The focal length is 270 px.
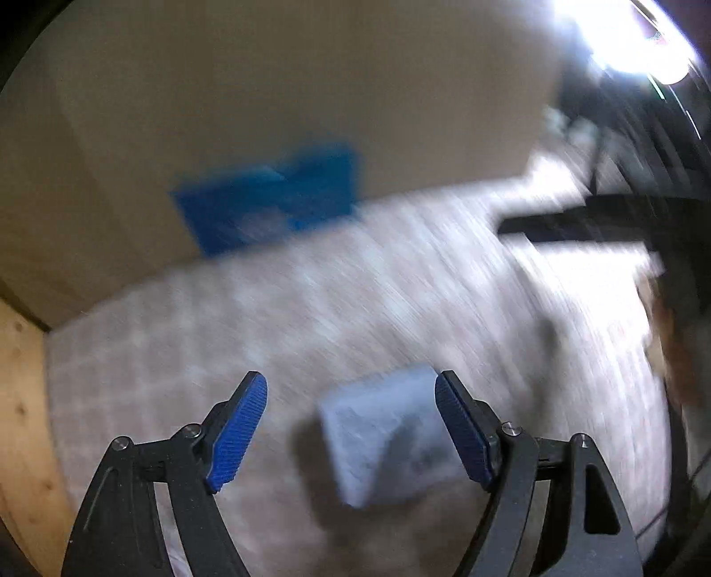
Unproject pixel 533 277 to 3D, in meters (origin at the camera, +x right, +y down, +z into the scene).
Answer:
(0.147, -0.018, 0.187)

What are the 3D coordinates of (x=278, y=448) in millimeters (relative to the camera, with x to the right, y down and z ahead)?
(-47, 93, 146)

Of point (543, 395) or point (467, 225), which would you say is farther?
point (467, 225)

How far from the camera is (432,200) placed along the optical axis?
21.4 cm

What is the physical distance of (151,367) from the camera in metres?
0.161

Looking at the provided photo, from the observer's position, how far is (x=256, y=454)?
0.143 m

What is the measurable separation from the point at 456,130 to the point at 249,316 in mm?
205

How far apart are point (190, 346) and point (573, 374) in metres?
0.291

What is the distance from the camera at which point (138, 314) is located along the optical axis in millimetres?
176

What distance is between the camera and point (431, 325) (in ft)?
0.560

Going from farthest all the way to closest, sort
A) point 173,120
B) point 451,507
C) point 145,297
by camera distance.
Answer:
point 145,297 → point 451,507 → point 173,120

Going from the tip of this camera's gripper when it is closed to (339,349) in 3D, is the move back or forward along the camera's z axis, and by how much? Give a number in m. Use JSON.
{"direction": "forward", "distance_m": 0.037}

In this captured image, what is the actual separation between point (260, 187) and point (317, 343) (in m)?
0.112

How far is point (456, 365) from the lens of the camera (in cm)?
16.0

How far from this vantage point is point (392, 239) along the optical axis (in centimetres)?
19.7

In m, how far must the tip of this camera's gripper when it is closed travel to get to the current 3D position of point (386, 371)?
0.037

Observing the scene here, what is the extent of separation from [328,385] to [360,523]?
95mm

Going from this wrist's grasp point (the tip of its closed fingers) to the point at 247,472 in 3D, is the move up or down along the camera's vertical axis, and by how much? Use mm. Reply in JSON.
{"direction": "down", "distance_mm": 75}

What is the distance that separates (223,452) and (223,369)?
0.108 meters

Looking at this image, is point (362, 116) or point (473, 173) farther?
point (473, 173)

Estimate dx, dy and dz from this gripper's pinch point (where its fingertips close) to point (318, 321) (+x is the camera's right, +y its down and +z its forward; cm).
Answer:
(-2.3, -2.1, 4.4)

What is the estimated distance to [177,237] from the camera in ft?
0.578

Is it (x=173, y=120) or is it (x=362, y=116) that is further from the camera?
(x=362, y=116)

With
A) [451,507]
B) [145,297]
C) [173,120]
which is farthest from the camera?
[145,297]

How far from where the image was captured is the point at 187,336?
17.2 centimetres

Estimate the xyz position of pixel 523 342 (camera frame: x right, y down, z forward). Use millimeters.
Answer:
(121, 31, 166)

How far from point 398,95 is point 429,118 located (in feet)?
0.105
